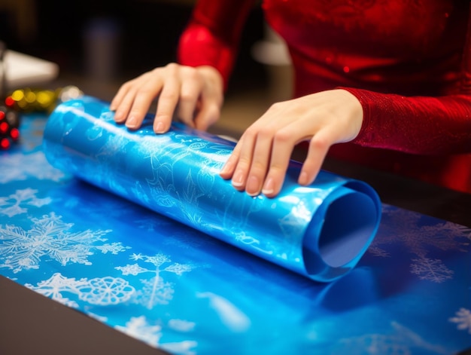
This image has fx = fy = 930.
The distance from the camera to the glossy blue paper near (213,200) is 97 centimeters.
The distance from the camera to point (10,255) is 97 centimeters.
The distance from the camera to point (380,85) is 129 centimeters.
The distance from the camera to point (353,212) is 96 centimeters.
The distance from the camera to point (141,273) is 94 centimeters.
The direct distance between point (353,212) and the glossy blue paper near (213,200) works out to 15 centimeters.
